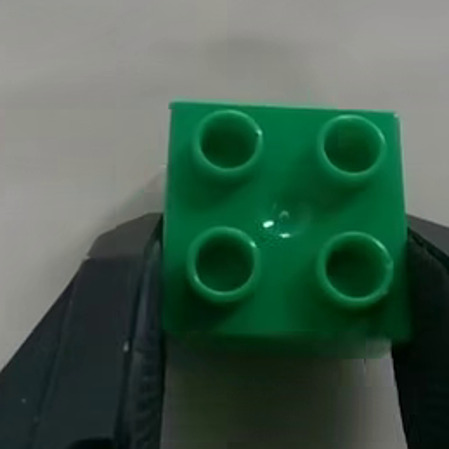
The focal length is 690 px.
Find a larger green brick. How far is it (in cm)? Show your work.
Position in the image: (286, 234)
Endpoints: (166, 223), (405, 236)
Apparent size = √((405 − 166)² + (236 − 223)²) = 239 px
True size ≈ 3.1 cm
Depth = focal length × true size / apparent size = 690 × 3.1 / 239 = 8.9 cm
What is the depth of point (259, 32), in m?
0.13
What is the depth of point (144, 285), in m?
0.08
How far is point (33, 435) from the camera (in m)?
0.06
